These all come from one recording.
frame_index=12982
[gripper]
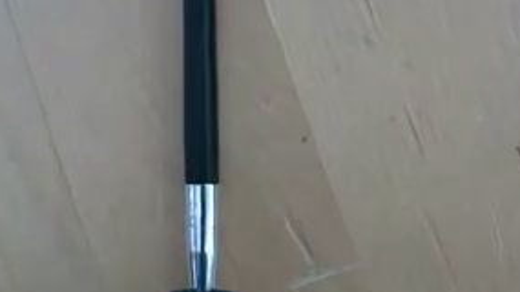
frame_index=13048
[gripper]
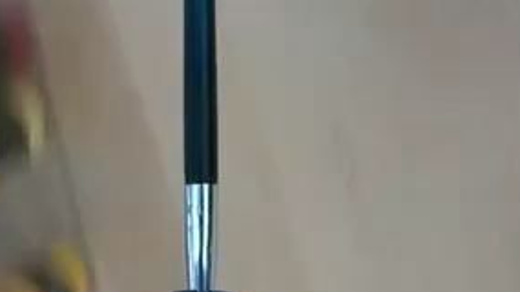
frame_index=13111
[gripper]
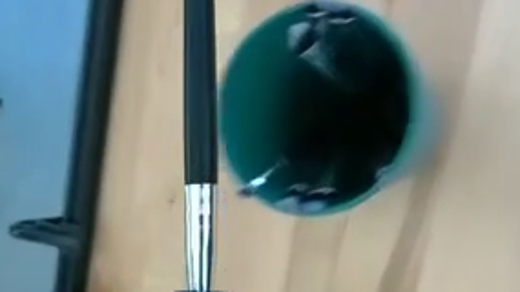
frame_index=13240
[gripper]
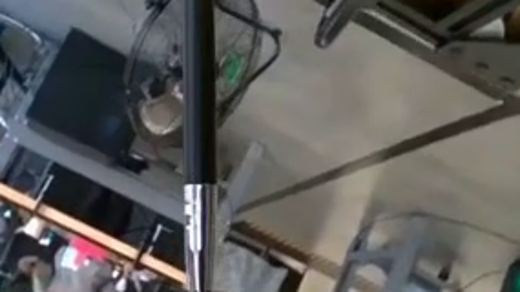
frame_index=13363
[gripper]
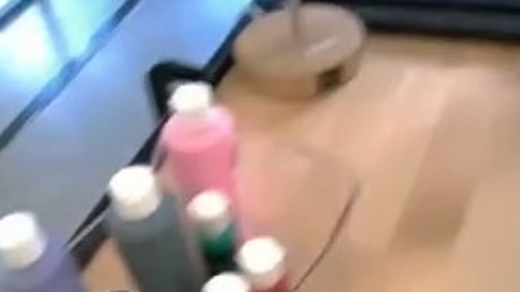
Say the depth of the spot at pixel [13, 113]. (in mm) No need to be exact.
2168
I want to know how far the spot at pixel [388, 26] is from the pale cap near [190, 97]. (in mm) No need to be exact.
396
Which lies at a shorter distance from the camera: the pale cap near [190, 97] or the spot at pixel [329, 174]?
pale cap near [190, 97]
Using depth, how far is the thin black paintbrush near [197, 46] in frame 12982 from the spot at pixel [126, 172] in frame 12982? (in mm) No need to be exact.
22
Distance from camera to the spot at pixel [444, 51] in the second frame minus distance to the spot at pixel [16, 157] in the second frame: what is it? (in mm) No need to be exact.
-40
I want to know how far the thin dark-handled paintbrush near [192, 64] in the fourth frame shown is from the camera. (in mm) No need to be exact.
117
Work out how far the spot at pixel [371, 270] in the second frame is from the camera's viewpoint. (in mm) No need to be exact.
233
